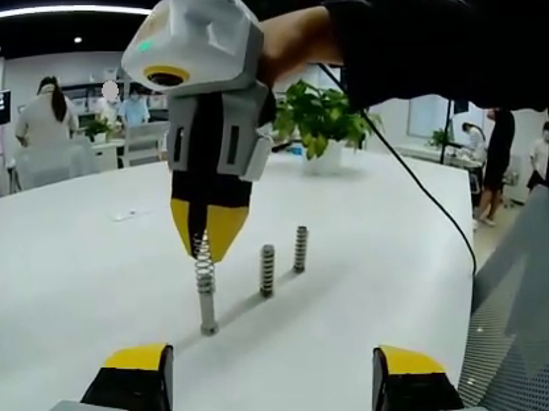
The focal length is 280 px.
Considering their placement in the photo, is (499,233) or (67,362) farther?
(499,233)

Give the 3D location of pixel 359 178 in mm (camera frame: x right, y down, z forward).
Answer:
(298, -97, 947)

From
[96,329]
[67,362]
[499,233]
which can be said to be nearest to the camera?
[67,362]

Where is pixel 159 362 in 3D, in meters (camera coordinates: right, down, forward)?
(-0.039, 0.052, 0.076)

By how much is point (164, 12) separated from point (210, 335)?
25.1 centimetres

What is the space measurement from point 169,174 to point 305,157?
47.5 cm

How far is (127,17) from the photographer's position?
355.0 centimetres

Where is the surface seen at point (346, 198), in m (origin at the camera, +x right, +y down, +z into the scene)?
(0.182, -0.019, 0.693)

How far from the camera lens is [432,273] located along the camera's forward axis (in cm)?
33.8

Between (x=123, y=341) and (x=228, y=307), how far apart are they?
0.114 metres

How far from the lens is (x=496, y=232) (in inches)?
100.63

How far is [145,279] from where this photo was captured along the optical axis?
1.004 ft

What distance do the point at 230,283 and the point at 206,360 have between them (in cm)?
11.8

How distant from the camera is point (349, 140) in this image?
2.975 ft

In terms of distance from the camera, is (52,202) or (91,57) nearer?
(52,202)

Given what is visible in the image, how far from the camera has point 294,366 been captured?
7.78 inches

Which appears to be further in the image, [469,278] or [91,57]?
[91,57]

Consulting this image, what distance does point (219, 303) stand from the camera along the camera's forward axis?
27.5 centimetres

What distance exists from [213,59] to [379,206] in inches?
22.87

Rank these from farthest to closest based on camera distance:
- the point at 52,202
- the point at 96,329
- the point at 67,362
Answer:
the point at 52,202
the point at 96,329
the point at 67,362

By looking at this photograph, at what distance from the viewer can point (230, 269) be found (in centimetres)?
34.3

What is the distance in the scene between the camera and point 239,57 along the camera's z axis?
14.4cm

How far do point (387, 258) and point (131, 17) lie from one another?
5386 millimetres
